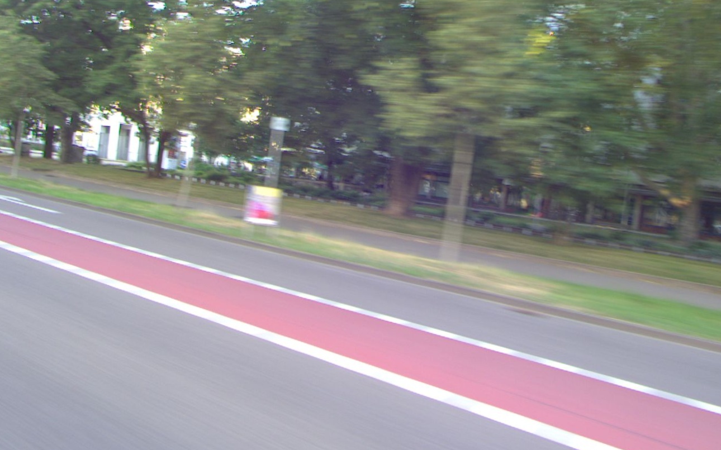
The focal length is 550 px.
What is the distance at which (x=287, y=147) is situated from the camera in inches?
939

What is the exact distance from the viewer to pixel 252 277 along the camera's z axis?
8731 millimetres

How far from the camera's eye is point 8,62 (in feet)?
70.8

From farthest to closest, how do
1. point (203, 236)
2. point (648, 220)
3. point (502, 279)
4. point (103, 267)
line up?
point (648, 220)
point (203, 236)
point (502, 279)
point (103, 267)

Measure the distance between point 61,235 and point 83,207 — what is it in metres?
6.75

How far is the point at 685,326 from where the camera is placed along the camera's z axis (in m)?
8.19

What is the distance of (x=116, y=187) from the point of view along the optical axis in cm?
2527

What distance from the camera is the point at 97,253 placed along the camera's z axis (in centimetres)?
920

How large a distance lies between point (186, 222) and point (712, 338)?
12051 millimetres

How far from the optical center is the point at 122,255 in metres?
9.32

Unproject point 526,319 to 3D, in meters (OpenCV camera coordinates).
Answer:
(2.51, 1.35, 8.31)

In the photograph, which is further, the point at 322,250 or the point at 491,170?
the point at 491,170

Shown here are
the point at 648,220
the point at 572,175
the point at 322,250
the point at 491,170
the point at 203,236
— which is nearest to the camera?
the point at 322,250

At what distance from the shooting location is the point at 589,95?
1356cm

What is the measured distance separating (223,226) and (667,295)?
10.9m

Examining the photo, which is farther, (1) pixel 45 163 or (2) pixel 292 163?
(1) pixel 45 163

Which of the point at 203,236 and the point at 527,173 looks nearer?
the point at 203,236

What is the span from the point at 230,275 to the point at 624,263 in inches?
422

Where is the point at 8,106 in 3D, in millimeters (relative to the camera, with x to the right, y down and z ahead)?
(-13903, -4500, 21905)

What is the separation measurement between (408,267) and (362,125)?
305 inches

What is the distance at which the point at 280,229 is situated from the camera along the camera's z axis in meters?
16.2

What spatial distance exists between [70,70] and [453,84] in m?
21.1

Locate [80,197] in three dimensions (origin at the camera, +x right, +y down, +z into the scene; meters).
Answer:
(-9.15, -0.88, 18.25)
